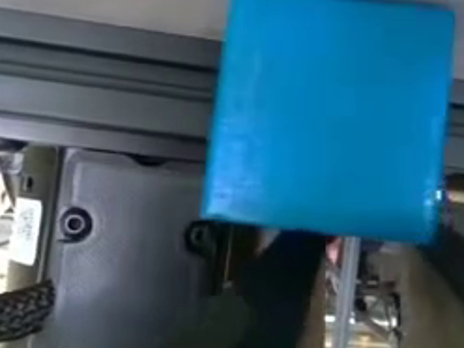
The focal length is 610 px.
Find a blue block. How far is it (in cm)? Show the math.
Pixel: (330, 115)
Endpoints: (217, 102), (446, 126)
Span in pixels = √((446 − 217)² + (126 − 102)²) = 230 px
True span ≈ 3.1 cm
Distance = focal length × true span ÷ span in pixels = 610 × 3.1 ÷ 230 = 8.2 cm
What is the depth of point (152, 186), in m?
0.107
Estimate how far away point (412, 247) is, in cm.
9.2
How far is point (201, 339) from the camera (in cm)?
6.2
